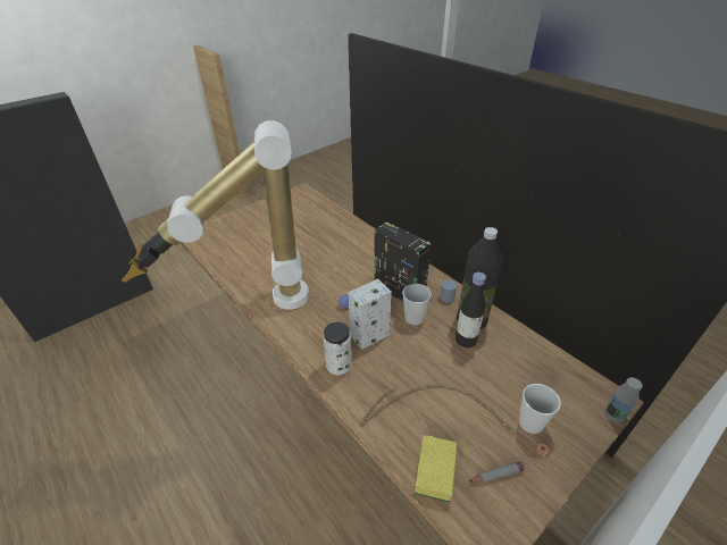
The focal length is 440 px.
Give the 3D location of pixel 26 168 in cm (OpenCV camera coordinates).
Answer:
(-129.3, -39.9, 167.3)

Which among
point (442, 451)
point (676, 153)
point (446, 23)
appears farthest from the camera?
point (446, 23)

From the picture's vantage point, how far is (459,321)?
1.152 metres

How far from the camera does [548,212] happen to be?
4.407 ft

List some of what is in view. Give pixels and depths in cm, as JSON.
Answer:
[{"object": "cup", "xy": [416, 309], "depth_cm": 119.5}, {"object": "box", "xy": [369, 313], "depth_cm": 111.2}]

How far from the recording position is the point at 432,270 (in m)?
1.431

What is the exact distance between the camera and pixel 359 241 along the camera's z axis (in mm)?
1561

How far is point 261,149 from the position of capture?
0.979 meters

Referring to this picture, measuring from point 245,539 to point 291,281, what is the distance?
855mm

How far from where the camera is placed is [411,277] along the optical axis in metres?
1.235

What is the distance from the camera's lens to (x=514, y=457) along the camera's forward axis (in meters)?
0.949

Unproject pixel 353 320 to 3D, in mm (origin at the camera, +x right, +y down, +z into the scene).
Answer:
(-26, 128, 1152)

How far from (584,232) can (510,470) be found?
73.1cm

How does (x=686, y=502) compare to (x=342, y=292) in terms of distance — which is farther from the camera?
(x=686, y=502)

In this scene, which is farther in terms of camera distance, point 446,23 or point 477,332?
point 446,23

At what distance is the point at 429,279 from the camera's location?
139.7cm

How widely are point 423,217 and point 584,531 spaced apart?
122.5cm

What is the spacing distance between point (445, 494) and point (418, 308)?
0.476 metres
